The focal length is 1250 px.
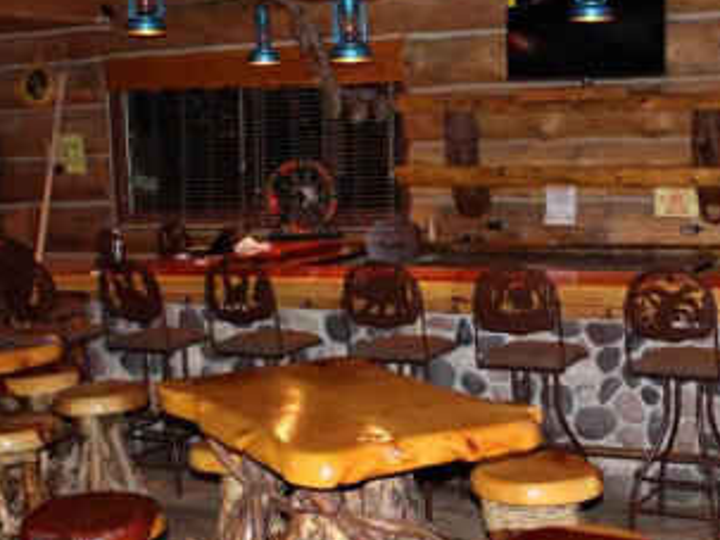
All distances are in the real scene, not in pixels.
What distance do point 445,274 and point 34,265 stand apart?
1981 millimetres

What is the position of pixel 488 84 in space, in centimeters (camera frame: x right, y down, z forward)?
(82, -119, 800)

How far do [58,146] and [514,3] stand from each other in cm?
406

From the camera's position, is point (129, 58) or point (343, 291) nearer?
point (343, 291)

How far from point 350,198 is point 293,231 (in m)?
0.65

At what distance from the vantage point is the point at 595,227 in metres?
7.76

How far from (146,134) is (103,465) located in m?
5.31

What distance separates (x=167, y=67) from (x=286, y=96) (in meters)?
0.95

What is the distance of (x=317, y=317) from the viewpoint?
6.46 meters

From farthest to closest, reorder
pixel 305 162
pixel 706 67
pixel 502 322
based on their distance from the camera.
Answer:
pixel 305 162 → pixel 706 67 → pixel 502 322

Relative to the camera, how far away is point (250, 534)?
11.4 ft

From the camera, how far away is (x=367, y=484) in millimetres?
3301

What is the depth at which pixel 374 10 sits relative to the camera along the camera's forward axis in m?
8.33

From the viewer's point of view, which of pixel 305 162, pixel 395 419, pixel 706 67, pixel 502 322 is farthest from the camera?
pixel 305 162

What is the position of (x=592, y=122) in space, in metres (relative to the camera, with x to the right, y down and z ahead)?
(1.45, -0.92, 7.72)

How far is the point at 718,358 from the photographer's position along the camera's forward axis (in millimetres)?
4932

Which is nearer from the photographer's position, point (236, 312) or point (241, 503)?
point (241, 503)

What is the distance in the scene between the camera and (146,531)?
357 cm

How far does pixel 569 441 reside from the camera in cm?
589

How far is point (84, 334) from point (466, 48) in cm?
309

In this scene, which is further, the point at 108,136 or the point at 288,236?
the point at 108,136

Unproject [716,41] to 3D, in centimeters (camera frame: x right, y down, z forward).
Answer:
(210, -135, 726)

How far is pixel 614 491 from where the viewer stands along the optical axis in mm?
5747
